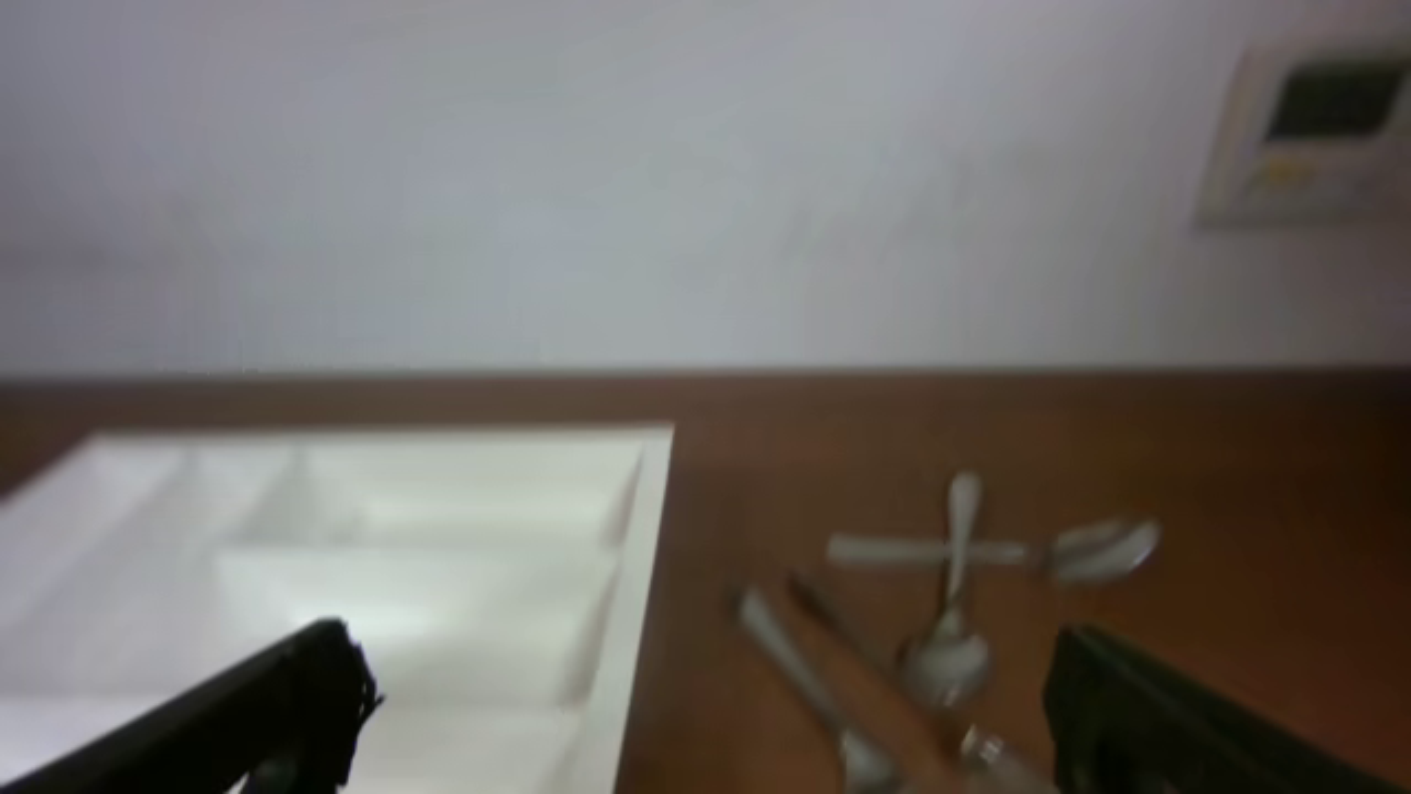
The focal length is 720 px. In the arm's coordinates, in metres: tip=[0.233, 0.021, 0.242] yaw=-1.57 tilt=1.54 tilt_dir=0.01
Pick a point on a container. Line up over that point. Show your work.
Container: pixel (642, 554)
Going straight down, the gripper lands: below the image
Error right in the image ≈ -0.056 m
Error up in the image ≈ 0.242 m
Image right, in the arm's axes = (cos(yaw), sin(yaw)) = (cos(-1.57), sin(-1.57)) = (0.001, -1.000)
Image up, in the arm's axes = (-sin(yaw), cos(yaw)) = (1.000, 0.001)
Move = error right × image right + error up × image up = -0.056 × (0.001, -1.000) + 0.242 × (1.000, 0.001) = (0.242, 0.056) m
Goal = tip + move = (0.233, 0.021) + (0.242, 0.056) = (0.475, 0.077) m
Length of the move = √(0.242² + 0.056²) = 0.248 m
Lined up before moving (within 0.02 m)? 0.248 ≥ 0.02, so no
